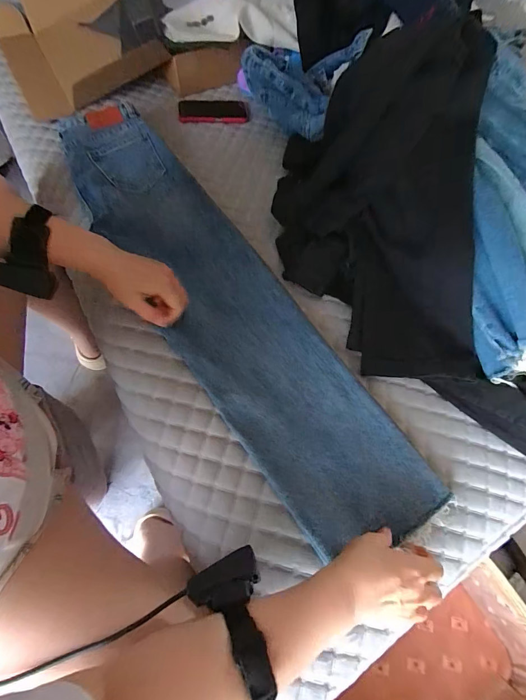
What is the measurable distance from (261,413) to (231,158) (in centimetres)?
58.4

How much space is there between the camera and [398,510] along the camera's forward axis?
0.405 m

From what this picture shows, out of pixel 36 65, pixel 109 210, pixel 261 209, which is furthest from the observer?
pixel 36 65

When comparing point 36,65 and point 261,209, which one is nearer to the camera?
point 261,209

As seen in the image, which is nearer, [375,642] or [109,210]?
[375,642]

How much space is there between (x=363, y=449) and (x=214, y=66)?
3.010ft

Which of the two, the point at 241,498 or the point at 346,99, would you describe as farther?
the point at 346,99

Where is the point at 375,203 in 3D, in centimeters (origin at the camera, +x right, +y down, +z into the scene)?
(18.2, -23.6, 50.8)

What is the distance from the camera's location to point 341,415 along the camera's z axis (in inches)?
17.85

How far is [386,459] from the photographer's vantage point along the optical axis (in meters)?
0.433

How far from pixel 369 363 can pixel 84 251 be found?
1.420 feet

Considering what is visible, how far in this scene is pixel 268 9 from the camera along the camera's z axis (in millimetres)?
712

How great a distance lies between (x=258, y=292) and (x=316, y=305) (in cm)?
10.4

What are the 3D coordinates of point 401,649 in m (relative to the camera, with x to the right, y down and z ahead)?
(0.297, 0.642, 0.675)

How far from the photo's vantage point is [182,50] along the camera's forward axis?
0.723 m

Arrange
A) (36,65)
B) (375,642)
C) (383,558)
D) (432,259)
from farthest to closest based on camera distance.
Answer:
(36,65) → (432,259) → (375,642) → (383,558)

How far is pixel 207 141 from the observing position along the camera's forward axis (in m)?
0.725

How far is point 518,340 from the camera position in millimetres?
441

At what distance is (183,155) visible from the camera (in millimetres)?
691

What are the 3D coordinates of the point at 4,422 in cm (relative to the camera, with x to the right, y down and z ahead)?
(-25.6, 7.2, 31.3)

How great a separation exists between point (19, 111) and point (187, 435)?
0.857 meters

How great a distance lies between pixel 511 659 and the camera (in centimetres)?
66.6

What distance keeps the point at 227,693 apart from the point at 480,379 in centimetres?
47.9
